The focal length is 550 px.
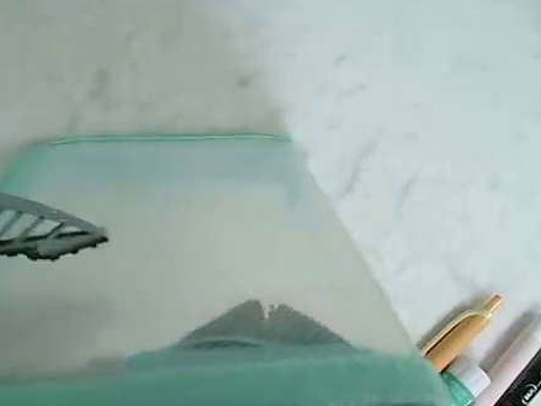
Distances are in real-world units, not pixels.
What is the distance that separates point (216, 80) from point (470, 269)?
14.5 centimetres

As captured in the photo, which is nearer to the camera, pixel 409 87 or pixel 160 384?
pixel 160 384

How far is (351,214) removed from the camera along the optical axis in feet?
0.822

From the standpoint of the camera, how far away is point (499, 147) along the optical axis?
0.250 m

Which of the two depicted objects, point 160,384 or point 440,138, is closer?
point 160,384

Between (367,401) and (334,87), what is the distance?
0.188 meters

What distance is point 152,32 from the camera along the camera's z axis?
0.233 metres

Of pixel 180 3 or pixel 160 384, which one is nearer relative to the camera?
pixel 160 384

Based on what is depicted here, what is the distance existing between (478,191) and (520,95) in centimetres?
4.6

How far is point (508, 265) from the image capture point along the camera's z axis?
0.260 metres

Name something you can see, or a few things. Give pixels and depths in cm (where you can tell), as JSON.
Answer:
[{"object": "coloured pens", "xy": [509, 368], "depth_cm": 26.5}, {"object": "translucent plastic pouch", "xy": [200, 243]}]

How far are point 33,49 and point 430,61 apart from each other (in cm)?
16.5

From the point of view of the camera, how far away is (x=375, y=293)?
0.255m

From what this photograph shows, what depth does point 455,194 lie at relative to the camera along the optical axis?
253 millimetres

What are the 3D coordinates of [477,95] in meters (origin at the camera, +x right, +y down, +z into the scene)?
(0.091, -0.047, 0.246)

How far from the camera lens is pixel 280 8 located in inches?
9.29

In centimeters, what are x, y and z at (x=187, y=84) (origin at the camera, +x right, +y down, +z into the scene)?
(-3.5, -4.9, 23.7)

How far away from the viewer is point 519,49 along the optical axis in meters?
0.244
